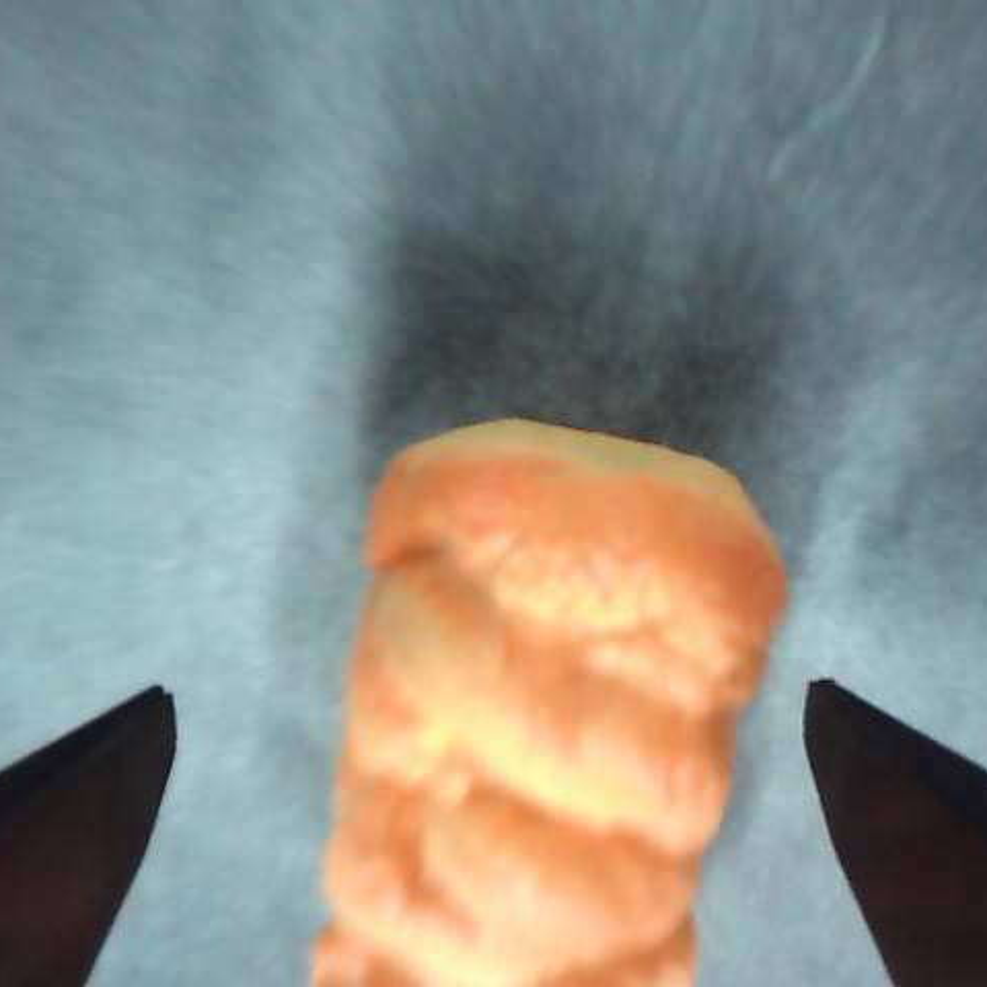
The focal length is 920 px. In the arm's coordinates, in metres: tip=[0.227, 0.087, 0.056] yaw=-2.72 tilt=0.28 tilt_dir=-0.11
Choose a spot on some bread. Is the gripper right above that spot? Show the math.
Bread: pixel (545, 700)
Spot straight below the gripper: (497, 713)
Error right in the picture: about 0.010 m
Error up in the picture: about 0.010 m
Picture right, in the arm's axes = (cos(yaw), sin(yaw)) = (cos(-2.72), sin(-2.72)) = (-0.912, -0.409)
Picture up, in the arm's axes = (-sin(yaw), cos(yaw)) = (0.409, -0.912)
Move = error right * picture right + error up * picture up = 0.010 * (-0.912, -0.409) + 0.010 * (0.409, -0.912) = (-0.005, -0.013) m
Goal = tip + move = (0.227, 0.087) + (-0.005, -0.013) = (0.222, 0.074) m
Distance to move = sqrt((-0.005)^2 + (-0.013)^2) = 0.014 m
Lined up (within 0.02 m)? 0.014 < 0.02, so yes
